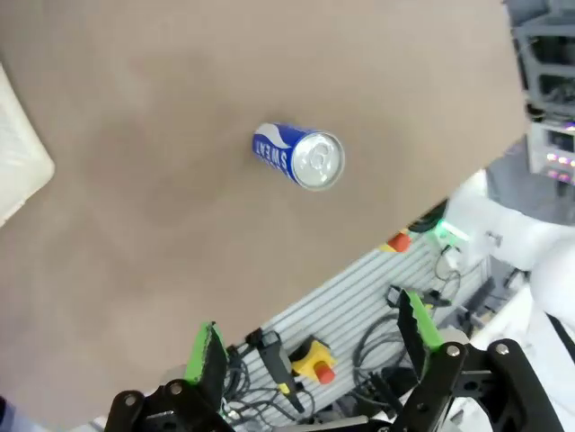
Euclidean distance the spot at pixel 361,234 to the can at 300,156:
25cm
Euclidean distance the spot at pixel 240,188 to the spot at pixel 422,185:
30cm
Euclidean distance the spot at pixel 13,159 to the spot at pixel 385,392:
97cm
Euclidean distance the spot at pixel 321,198 to the spot at pixel 385,300:
43cm
less depth (the can at 300,156 vs the spot at pixel 385,392):
The can at 300,156
which farther the spot at pixel 385,300 or the spot at pixel 361,234:
The spot at pixel 385,300
farther one between the spot at pixel 13,159 and the spot at pixel 422,185:
The spot at pixel 422,185
